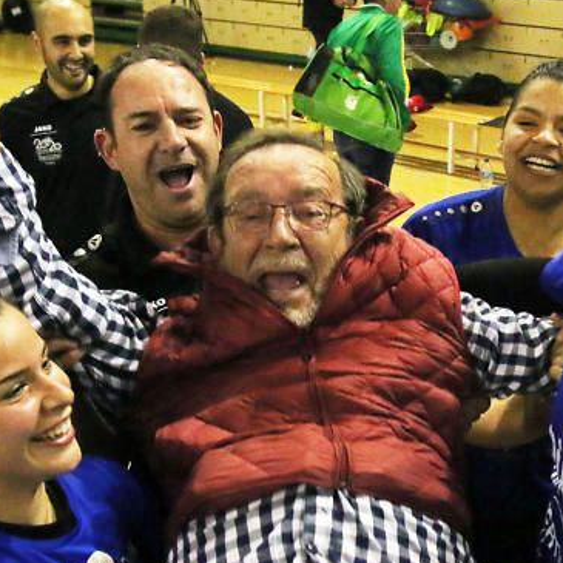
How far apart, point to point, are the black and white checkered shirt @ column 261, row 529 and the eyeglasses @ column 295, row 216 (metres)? Roughly 0.39m.
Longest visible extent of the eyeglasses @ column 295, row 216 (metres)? It's about 0.14m long.
